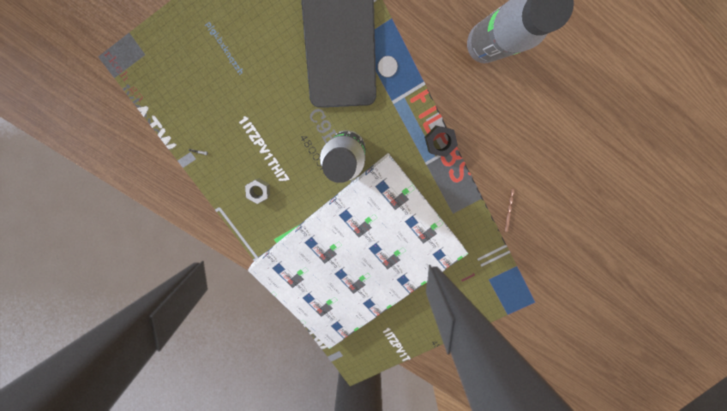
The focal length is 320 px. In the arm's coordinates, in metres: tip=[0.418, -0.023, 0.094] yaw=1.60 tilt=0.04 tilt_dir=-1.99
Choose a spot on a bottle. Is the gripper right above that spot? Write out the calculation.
Bottle: at (342, 157)
Spot straight below the gripper: (348, 174)
Offset right in the picture ≈ -0.006 m
Offset up in the picture ≈ 0.014 m
Picture right, in the arm's axes = (cos(yaw), sin(yaw)) = (cos(1.60), sin(1.60)) = (-0.029, 1.000)
Picture up, in the arm's axes = (-sin(yaw), cos(yaw)) = (-1.000, -0.029)
Move = offset right * picture right + offset up * picture up = -0.006 * (-0.029, 1.000) + 0.014 * (-1.000, -0.029) = (-0.014, -0.006) m
Goal = tip + move = (0.418, -0.023) + (-0.014, -0.006) = (0.404, -0.029) m
Distance to move = sqrt((-0.014)^2 + (-0.006)^2) = 0.015 m
Lined up (within 0.02 m)? 0.015 < 0.02, so yes
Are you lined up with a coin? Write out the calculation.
Coin: at (387, 66)
Spot straight below the gripper: (348, 174)
Offset right in the picture ≈ 0.035 m
Offset up in the picture ≈ 0.100 m
Picture right, in the arm's axes = (cos(yaw), sin(yaw)) = (cos(1.60), sin(1.60)) = (-0.029, 1.000)
Picture up, in the arm's axes = (-sin(yaw), cos(yaw)) = (-1.000, -0.029)
Move = offset right * picture right + offset up * picture up = 0.035 * (-0.029, 1.000) + 0.100 * (-1.000, -0.029) = (-0.101, 0.032) m
Goal = tip + move = (0.418, -0.023) + (-0.101, 0.032) = (0.317, 0.009) m
Distance to move = sqrt((-0.101)^2 + 0.032^2) = 0.106 m
Lined up (within 0.02 m)? 0.106 >= 0.02, so no
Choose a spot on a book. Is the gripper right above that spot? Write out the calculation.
Book: at (358, 253)
Spot straight below the gripper: (348, 174)
Offset right in the picture ≈ 0.008 m
Offset up in the picture ≈ -0.122 m
Picture right, in the arm's axes = (cos(yaw), sin(yaw)) = (cos(1.60), sin(1.60)) = (-0.029, 1.000)
Picture up, in the arm's axes = (-sin(yaw), cos(yaw)) = (-1.000, -0.029)
Move = offset right * picture right + offset up * picture up = 0.008 * (-0.029, 1.000) + (-0.122) * (-1.000, -0.029) = (0.122, 0.012) m
Goal = tip + move = (0.418, -0.023) + (0.122, 0.012) = (0.540, -0.011) m
Distance to move = sqrt(0.122^2 + 0.012^2) = 0.123 m
Lined up (within 0.02 m)? 0.123 >= 0.02, so no
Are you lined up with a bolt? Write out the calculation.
Bolt: at (198, 151)
Spot straight below the gripper: (348, 174)
Offset right in the picture ≈ -0.189 m
Offset up in the picture ≈ -0.002 m
Picture right, in the arm's axes = (cos(yaw), sin(yaw)) = (cos(1.60), sin(1.60)) = (-0.029, 1.000)
Picture up, in the arm's axes = (-sin(yaw), cos(yaw)) = (-1.000, -0.029)
Move = offset right * picture right + offset up * picture up = -0.189 * (-0.029, 1.000) + (-0.002) * (-1.000, -0.029) = (0.007, -0.189) m
Goal = tip + move = (0.418, -0.023) + (0.007, -0.189) = (0.425, -0.212) m
Distance to move = sqrt(0.007^2 + (-0.189)^2) = 0.189 m
Lined up (within 0.02 m)? 0.189 >= 0.02, so no
